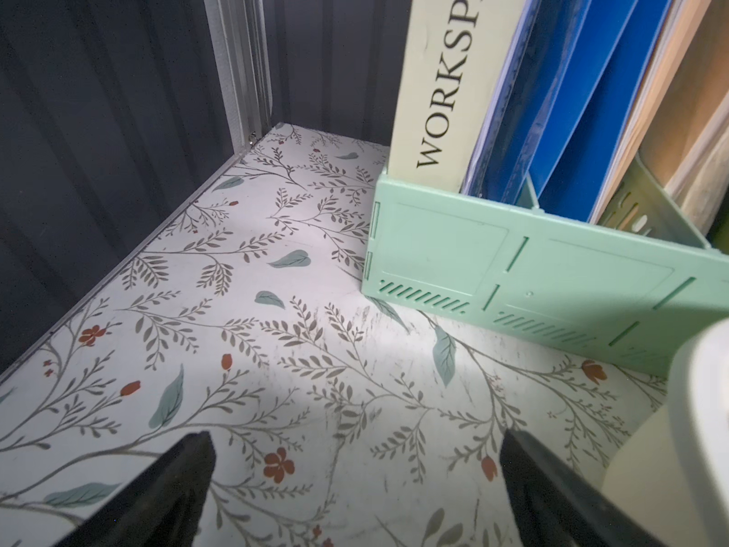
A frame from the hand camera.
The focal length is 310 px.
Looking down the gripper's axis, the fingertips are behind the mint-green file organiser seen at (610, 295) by 8.5 centimetres.
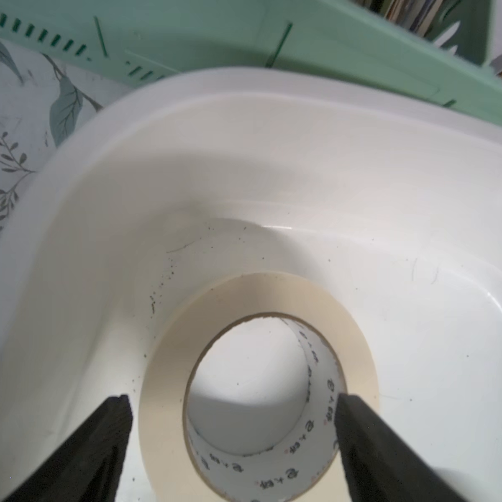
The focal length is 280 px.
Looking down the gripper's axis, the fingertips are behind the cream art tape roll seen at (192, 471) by 0.6 centimetres.
